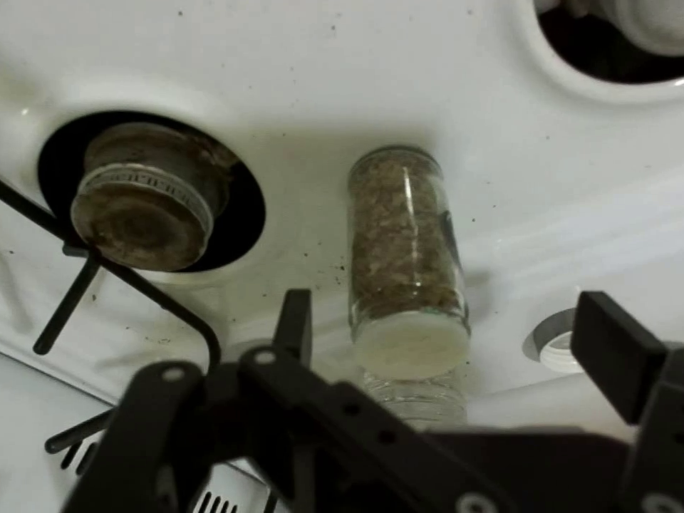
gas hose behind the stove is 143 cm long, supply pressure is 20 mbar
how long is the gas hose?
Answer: 143 cm
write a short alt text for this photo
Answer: A gripper hovers over a glass jar of dried brown flakes on a white stovetop.
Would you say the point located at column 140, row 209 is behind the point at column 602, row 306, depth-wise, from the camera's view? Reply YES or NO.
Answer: YES
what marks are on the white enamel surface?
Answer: It's dotted with small dark specks and a few smudges.
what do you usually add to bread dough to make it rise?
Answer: yeast
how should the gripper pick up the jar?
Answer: Close gently around its sides, since it's glass and could slip or break.
